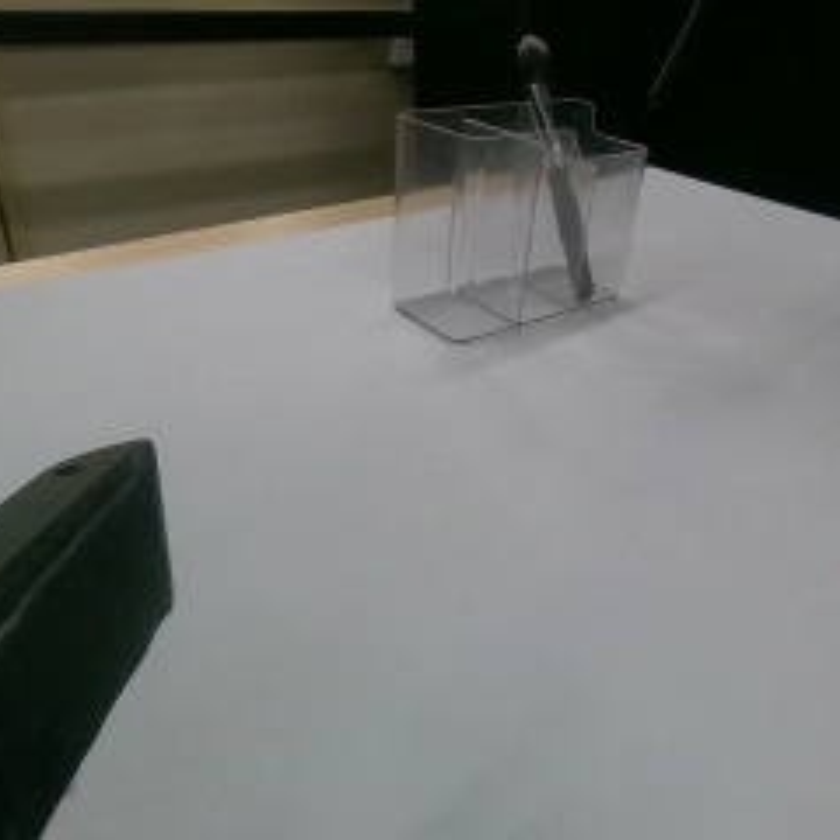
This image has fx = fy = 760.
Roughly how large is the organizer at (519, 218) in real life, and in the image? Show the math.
True size ≈ 12.1 cm
Edges: (519, 103), (519, 323)
Size in the image = 323 - 103 = 220 px
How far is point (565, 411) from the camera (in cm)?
33.1
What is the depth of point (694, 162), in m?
1.02
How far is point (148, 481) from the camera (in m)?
0.08
